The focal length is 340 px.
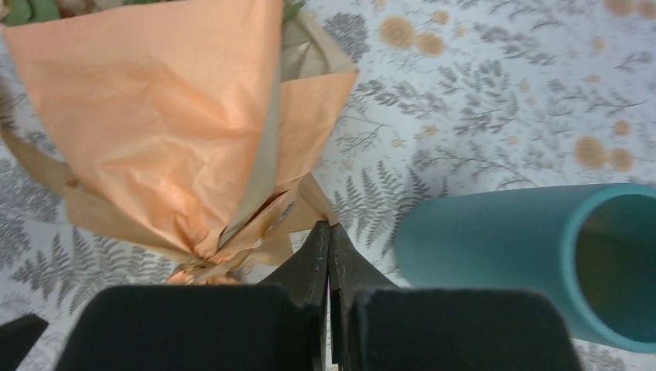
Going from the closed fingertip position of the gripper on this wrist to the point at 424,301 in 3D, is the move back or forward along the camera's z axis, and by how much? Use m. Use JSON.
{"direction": "back", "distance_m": 0.116}

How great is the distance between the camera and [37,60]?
28.1 cm

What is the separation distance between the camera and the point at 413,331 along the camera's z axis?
0.102 ft

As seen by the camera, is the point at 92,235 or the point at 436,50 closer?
the point at 92,235

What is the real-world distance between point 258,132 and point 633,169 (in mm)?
429

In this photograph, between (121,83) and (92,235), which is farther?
(92,235)

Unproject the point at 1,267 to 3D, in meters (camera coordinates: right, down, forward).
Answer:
(-0.302, 0.071, 0.303)

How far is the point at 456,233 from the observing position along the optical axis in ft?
0.73

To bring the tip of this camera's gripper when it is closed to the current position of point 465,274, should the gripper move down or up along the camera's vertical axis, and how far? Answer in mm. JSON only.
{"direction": "down", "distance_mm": 36}

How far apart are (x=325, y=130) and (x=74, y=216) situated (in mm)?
210

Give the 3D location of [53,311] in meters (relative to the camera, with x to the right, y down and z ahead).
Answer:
(-0.255, 0.113, 0.304)

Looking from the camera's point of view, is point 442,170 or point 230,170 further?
point 442,170

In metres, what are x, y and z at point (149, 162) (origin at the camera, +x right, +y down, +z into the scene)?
(-0.142, -0.021, 0.260)

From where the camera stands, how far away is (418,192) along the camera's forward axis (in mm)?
355

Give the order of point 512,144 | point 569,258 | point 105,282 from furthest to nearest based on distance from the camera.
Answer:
point 512,144
point 105,282
point 569,258

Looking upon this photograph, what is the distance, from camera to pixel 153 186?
0.27m

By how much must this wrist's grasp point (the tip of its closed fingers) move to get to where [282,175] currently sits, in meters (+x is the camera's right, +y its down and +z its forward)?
(-0.039, -0.029, 0.125)

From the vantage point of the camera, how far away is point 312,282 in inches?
3.19

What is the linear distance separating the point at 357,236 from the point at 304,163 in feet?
0.35

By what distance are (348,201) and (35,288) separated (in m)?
0.30

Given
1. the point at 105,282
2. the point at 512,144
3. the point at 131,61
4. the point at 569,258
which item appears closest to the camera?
the point at 569,258

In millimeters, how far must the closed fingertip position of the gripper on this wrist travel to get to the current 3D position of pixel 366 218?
200

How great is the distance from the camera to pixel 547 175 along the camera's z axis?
373mm

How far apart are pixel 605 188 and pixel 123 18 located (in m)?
0.33

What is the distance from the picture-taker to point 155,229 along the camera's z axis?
266mm

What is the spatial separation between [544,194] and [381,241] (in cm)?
19.0

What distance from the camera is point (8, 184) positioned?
1.024 feet
